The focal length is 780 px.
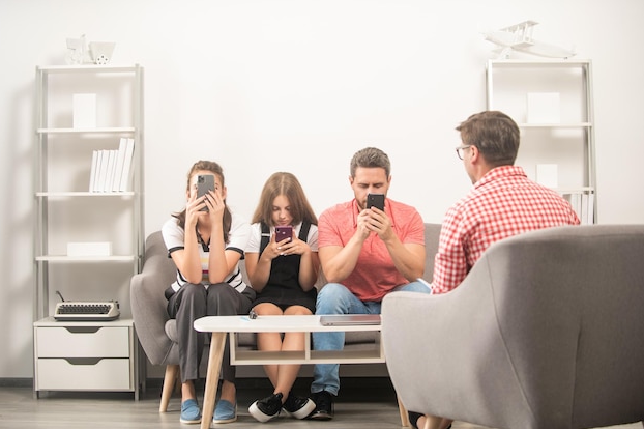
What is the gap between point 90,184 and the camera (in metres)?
4.12

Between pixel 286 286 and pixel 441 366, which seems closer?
pixel 441 366

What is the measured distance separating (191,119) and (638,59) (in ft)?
8.30

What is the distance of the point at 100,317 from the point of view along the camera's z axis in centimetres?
393

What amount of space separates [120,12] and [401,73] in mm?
1618

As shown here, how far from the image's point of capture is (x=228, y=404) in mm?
3292

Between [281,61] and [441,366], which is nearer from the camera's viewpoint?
[441,366]

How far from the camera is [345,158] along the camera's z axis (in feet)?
14.2

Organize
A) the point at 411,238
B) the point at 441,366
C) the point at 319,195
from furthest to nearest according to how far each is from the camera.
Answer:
the point at 319,195
the point at 411,238
the point at 441,366

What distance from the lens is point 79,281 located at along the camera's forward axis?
14.2 feet

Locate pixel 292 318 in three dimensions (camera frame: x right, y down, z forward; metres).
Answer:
(-0.12, 0.41, 3.06)

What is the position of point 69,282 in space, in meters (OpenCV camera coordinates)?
(-1.41, 0.38, 4.34)

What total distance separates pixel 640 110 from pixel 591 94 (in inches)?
13.7

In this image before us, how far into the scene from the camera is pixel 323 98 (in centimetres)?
434

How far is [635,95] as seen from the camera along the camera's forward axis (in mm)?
4347

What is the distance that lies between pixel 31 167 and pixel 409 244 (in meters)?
2.25

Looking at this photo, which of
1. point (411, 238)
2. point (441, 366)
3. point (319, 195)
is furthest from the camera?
point (319, 195)

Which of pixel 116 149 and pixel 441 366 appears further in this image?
pixel 116 149

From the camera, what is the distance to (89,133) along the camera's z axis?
14.3 ft

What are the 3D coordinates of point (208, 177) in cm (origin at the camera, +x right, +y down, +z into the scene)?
(-51, -17, 350)

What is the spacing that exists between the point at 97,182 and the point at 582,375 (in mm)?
2935

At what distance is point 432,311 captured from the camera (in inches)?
82.1

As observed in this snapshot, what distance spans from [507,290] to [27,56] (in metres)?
3.47
